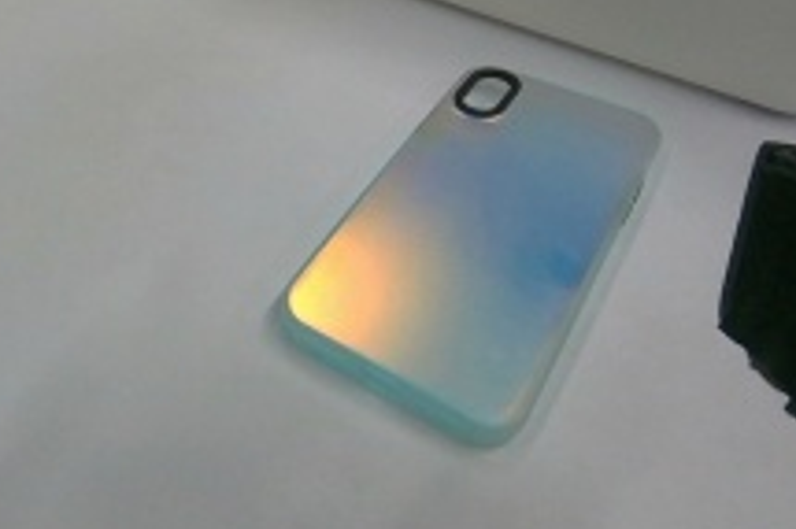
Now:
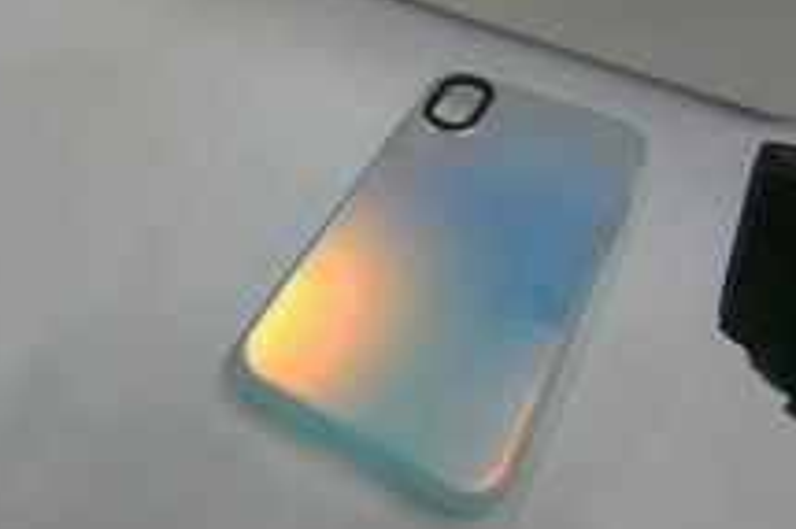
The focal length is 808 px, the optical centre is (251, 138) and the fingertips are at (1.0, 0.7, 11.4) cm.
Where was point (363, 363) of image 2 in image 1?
[395, 314]
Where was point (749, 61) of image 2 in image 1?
[758, 59]
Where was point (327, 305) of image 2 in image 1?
[363, 263]
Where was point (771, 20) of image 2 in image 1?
[778, 21]
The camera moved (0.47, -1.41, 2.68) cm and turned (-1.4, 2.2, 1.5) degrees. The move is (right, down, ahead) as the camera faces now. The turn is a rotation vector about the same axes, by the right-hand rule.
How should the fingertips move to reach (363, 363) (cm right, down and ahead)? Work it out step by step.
Same point in image 1: (395, 314)
Lens distortion: small
Corrected for the turn = (395, 314) rotated by (1.4, -2.2, -1.5) degrees = (367, 289)
Disparity in y = 289 - 363 = -74 px
Pixels from centre = 289 - 138 = 151 px
Depth = (focal length × move down - pixels from centre × move ahead) / disparity = (808 × (-1.41) - 151 × 2.68) / (-74) = (-1139.28 - 404.68) / (-74) = -1543.96 / (-74) = 20.9 cm
Right of the camera = (x - centre x) × depth / focal length = (363 - 251) × 20.9 / 808 = 2.9 cm
Down from the camera = (y - centre y) × depth / focal length = (363 - 138) × 20.9 / 808 = 5.8 cm
Offset = (right, down, depth) - fingertips = (2.9, 5.8, 20.9) - (1.0, 0.7, 11.4) = (1.9, 5.1, 9.5) cm
Between the fingers? no
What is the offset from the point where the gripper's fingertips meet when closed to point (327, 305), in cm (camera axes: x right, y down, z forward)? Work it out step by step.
Same point in image 1: (363, 263)
Lens distortion: small
Corrected for the turn = (363, 263) rotated by (1.4, -2.2, -1.5) degrees = (334, 240)
Disparity in y = 240 - 305 = -65 px
Pixels from centre = 240 - 138 = 102 px
Depth = (focal length × move down - pixels from centre × move ahead) / disparity = (808 × (-1.41) - 102 × 2.68) / (-65) = (-1139.28 - 273.36) / (-65) = -1412.64 / (-65) = 21.7 cm
Right of the camera = (x - centre x) × depth / focal length = (327 - 251) × 21.7 / 808 = 2.0 cm
Down from the camera = (y - centre y) × depth / focal length = (305 - 138) × 21.7 / 808 = 4.5 cm
Offset = (right, down, depth) - fingertips = (2.0, 4.5, 21.7) - (1.0, 0.7, 11.4) = (1.0, 3.8, 10.3) cm
Between the fingers? no
